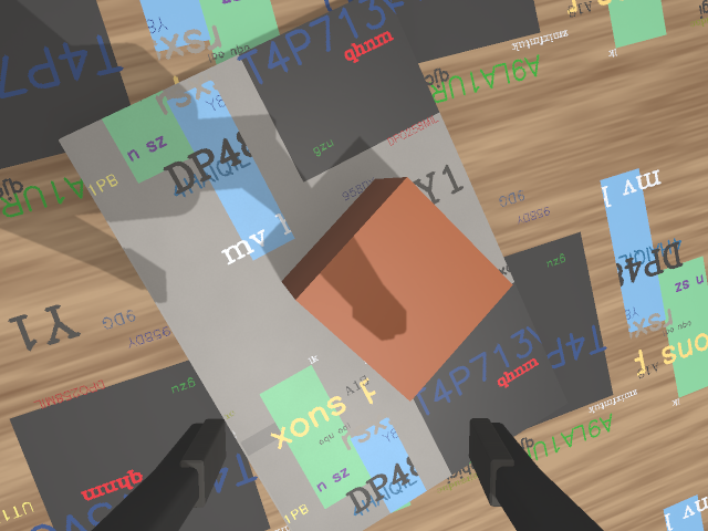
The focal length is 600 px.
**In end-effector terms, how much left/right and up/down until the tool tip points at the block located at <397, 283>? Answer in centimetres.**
1.9cm right, 3.5cm up

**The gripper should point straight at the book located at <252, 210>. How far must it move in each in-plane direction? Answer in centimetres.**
4.0cm left, 6.1cm up

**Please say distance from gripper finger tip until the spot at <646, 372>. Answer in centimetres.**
approx. 21.7cm

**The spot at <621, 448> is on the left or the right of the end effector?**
right

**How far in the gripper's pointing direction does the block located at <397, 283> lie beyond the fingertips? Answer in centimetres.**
approx. 5.8cm

